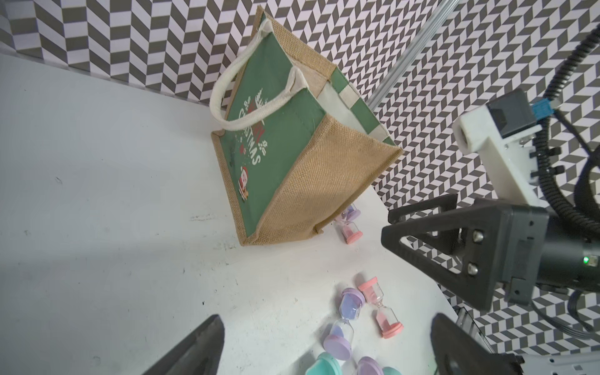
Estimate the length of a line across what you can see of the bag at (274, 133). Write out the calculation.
Real size ≈ 31.5 cm
Edge pixels: (224, 182), (339, 71)
Apparent size = √((339 − 224)² + (182 − 71)²) = 160 px
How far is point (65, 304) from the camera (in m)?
0.196
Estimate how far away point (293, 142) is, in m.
0.254
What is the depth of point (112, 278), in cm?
22.5
